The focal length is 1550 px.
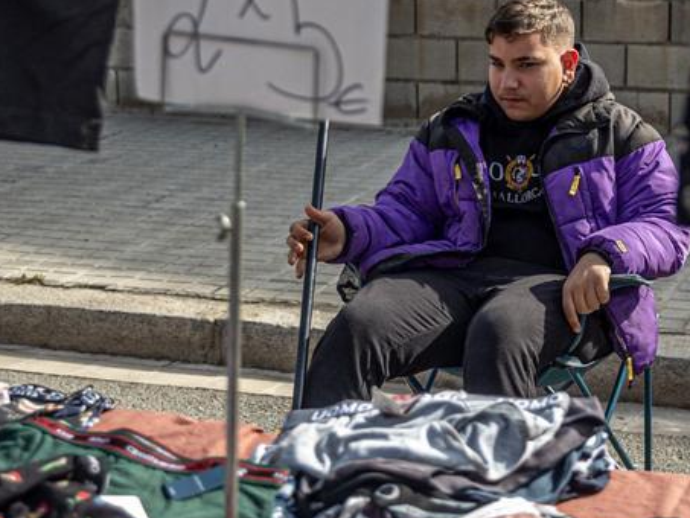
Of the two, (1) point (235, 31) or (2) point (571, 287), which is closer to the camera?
(1) point (235, 31)

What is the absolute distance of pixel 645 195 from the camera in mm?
4055

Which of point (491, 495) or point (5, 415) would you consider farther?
point (5, 415)

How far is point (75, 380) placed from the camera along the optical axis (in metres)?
5.81

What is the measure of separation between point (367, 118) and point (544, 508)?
0.90 metres

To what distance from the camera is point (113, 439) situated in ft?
11.1

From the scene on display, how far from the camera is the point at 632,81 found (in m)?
8.64

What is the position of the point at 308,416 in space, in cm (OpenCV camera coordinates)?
(-8, 34, 343)

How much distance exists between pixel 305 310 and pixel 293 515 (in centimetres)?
110

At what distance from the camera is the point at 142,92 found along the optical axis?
2.64 meters

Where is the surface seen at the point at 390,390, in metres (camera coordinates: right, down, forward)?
(0.17, 0.48, 5.66)

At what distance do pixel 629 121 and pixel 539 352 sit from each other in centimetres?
72

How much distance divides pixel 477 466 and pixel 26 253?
13.6 ft

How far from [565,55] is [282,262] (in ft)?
8.97

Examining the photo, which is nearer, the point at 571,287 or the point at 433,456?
the point at 433,456

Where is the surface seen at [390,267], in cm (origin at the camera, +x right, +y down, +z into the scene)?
(13, 2, 421)

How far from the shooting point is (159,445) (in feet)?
11.3

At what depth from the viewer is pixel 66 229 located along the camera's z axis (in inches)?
289

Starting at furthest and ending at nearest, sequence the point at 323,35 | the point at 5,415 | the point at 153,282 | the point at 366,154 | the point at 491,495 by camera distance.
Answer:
1. the point at 366,154
2. the point at 153,282
3. the point at 5,415
4. the point at 491,495
5. the point at 323,35

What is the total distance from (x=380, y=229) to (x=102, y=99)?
1274mm

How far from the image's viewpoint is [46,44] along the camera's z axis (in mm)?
3128

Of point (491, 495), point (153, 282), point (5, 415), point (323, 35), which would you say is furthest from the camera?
point (153, 282)

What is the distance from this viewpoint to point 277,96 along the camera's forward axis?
259 cm
